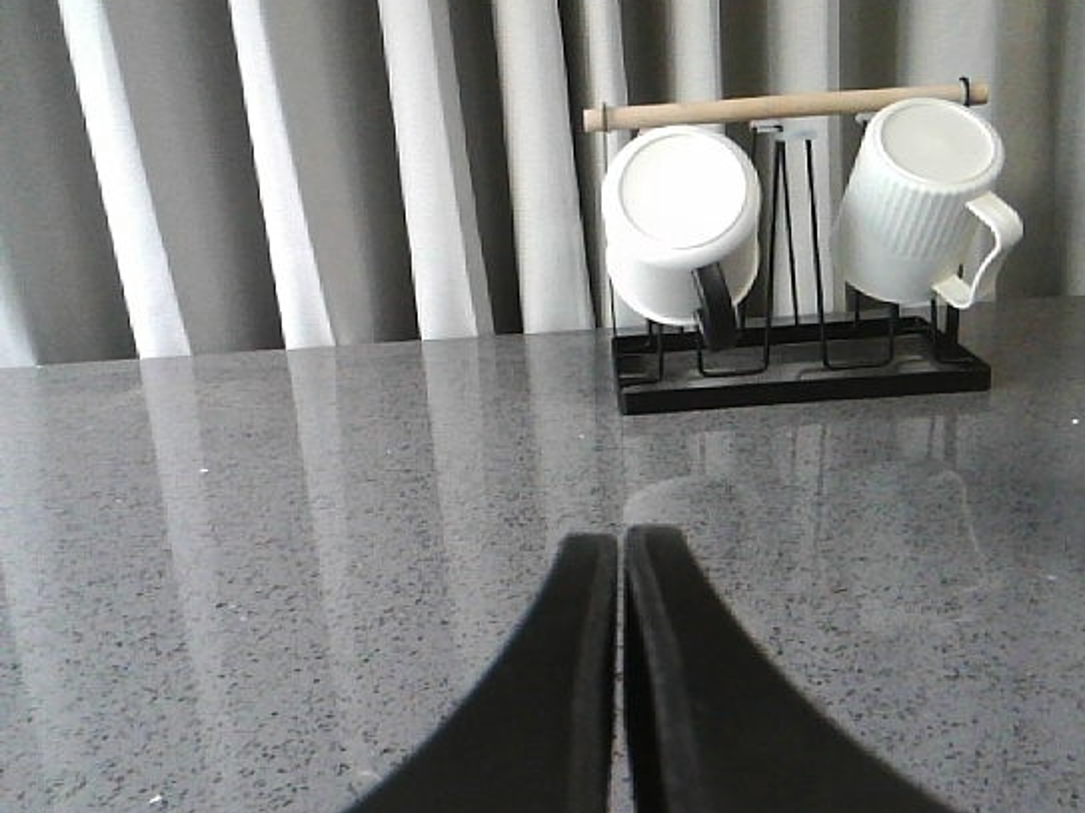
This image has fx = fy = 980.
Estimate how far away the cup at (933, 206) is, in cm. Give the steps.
True size ≈ 12.0 cm
Edges: (914, 304), (955, 102)
Size in the image = √((955 - 914)² + (304 - 102)²) = 206 px
Depth = focal length · true size / size in the image = 980 · 12.0 / 206 = 57.1 cm
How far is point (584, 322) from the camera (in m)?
0.798
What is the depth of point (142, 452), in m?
0.584
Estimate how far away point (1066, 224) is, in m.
0.809
